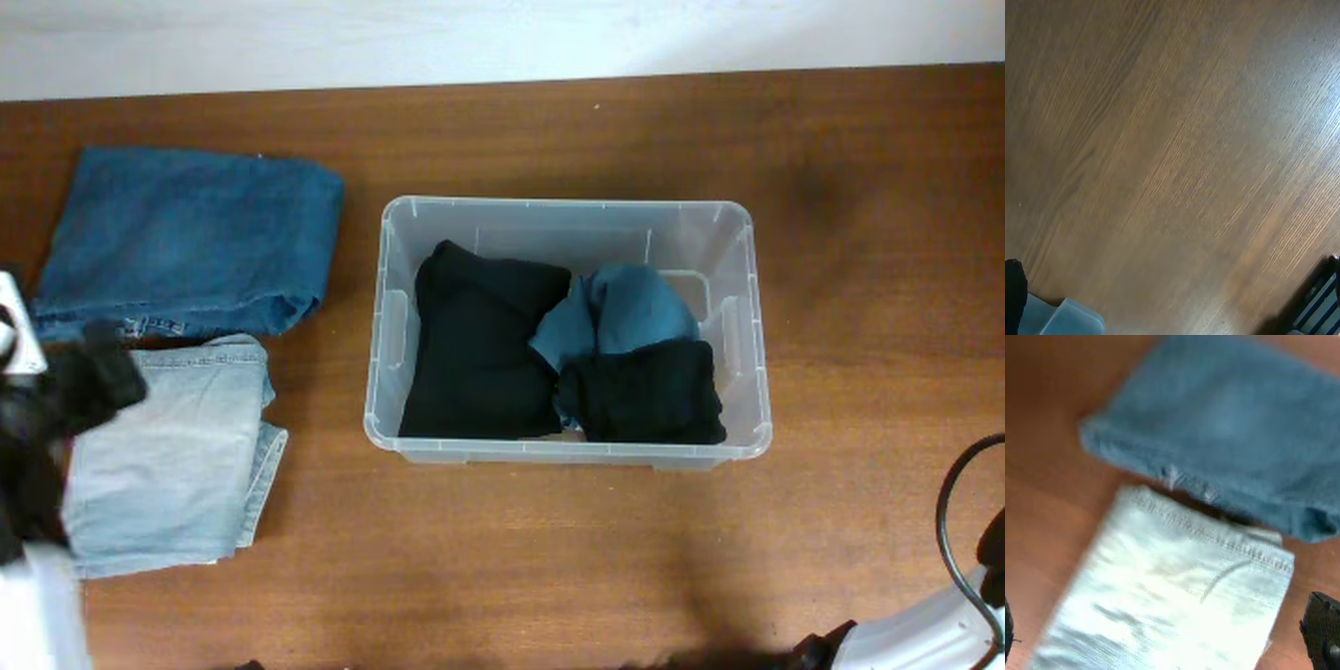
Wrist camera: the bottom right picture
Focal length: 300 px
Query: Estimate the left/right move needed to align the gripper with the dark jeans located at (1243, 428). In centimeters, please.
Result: Laterally, the dark jeans located at (1243, 428) lies away from the gripper tips by 9.9 cm right.
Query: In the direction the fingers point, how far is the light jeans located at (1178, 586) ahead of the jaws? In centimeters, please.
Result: Ignoring sideways offset, the light jeans located at (1178, 586) is ahead of the fingertips along the tool axis by 17.2 cm.
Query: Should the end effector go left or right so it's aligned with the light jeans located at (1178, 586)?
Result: Relative to my fingers, the light jeans located at (1178, 586) is on my right.
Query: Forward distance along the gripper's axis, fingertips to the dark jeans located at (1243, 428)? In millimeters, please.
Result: Ignoring sideways offset, the dark jeans located at (1243, 428) is ahead of the fingertips along the tool axis by 292 mm.
